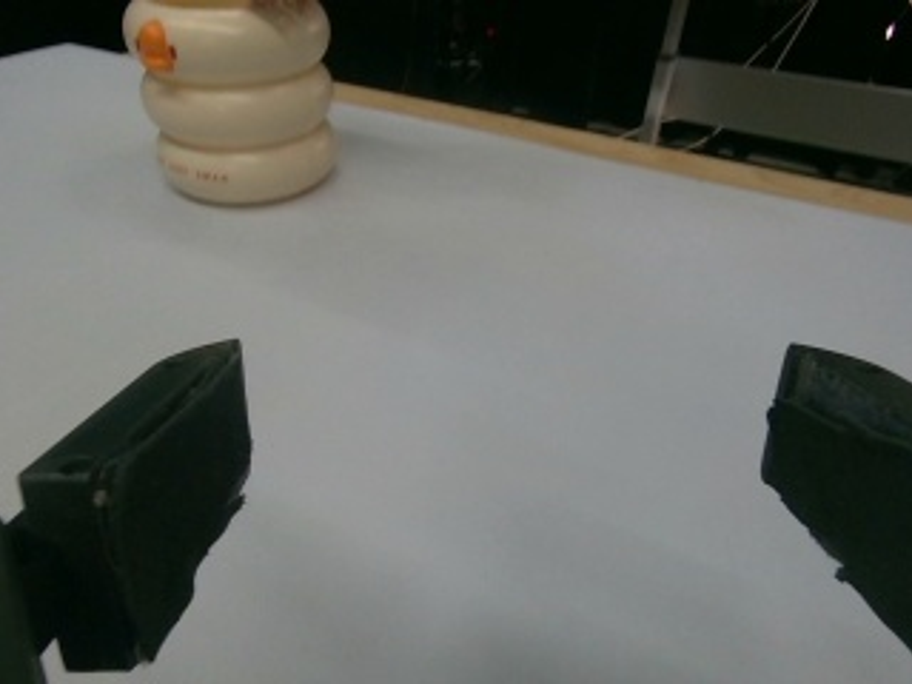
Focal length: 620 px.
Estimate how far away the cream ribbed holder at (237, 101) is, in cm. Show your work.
Actual size ≈ 9.4 cm
Opposite edges: (143, 102), (329, 102)
Apparent size = 329 - 143 = 186 px
Depth = focal length * actual size / apparent size = 620 * 9.4 / 186 = 31.3 cm
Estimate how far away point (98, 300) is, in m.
0.27
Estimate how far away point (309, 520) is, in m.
0.19
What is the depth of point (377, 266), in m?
0.30
